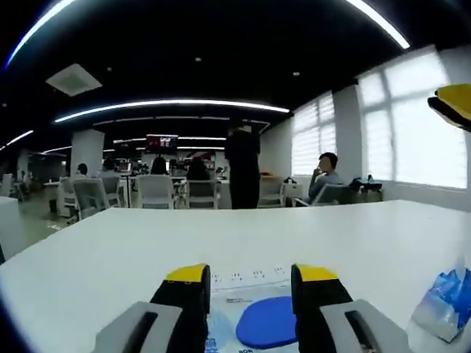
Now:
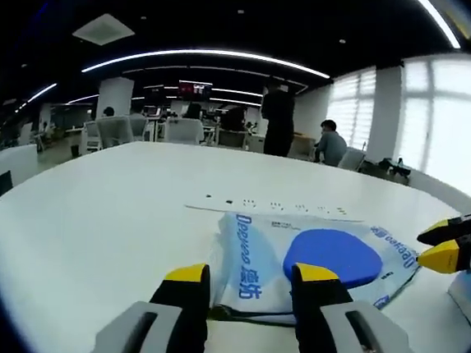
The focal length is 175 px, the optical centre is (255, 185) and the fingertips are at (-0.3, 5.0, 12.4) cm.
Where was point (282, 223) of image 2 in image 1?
[235, 299]
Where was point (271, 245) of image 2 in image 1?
[226, 317]
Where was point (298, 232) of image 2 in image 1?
[248, 305]
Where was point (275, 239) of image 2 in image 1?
[230, 312]
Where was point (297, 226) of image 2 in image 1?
[249, 299]
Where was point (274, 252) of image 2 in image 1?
[229, 322]
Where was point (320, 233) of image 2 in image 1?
[266, 303]
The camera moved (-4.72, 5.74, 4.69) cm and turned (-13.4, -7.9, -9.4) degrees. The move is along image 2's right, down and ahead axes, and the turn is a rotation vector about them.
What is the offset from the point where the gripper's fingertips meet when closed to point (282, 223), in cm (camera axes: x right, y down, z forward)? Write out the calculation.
In image 1: (235, 299)
Lens distortion: too large to triangulate
Estimated depth ~ 18.9 cm
Right of the camera ~ 3.0 cm
Down from the camera ~ 4.3 cm
Offset = (right, down, depth) - fingertips = (3.0, 4.3, 18.9) - (-0.3, 5.0, 12.4) = (3.3, -0.7, 6.5) cm
Is that point where the fingertips would close? no
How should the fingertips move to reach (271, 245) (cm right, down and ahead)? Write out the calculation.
In image 1: (226, 317)
Lens distortion: too large to triangulate
Estimated depth ~ 15.4 cm
Right of the camera ~ 1.5 cm
Down from the camera ~ 5.6 cm
Offset = (right, down, depth) - fingertips = (1.5, 5.6, 15.4) - (-0.3, 5.0, 12.4) = (1.8, 0.6, 3.0) cm
Is that point where the fingertips would close? no
